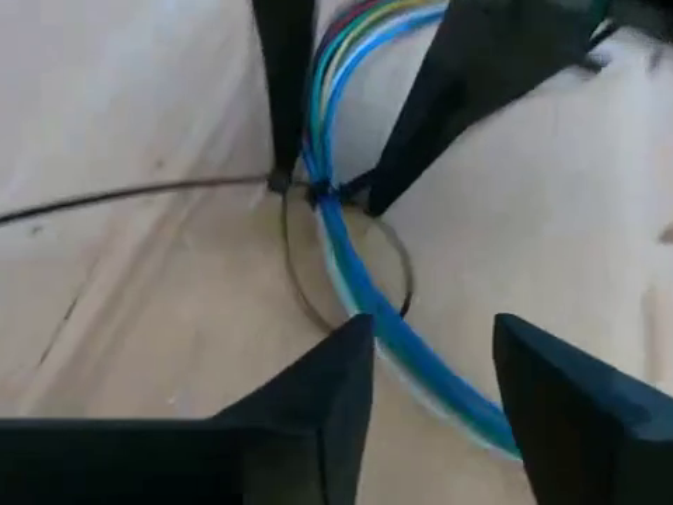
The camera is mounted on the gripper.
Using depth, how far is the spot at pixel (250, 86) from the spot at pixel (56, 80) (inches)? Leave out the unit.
2.6

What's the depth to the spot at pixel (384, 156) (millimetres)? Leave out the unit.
150

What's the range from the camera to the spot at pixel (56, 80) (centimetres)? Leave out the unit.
17.1

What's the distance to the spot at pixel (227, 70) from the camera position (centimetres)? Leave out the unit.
18.2

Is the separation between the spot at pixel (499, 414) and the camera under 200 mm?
yes

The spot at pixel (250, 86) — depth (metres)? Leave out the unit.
0.181

